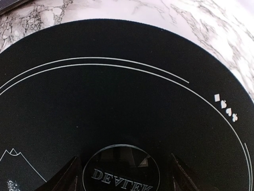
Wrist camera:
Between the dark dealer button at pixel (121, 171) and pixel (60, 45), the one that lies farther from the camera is pixel (60, 45).
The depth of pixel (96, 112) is 104 mm.
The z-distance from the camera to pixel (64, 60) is 112 mm.
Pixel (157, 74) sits 113 mm from the camera.
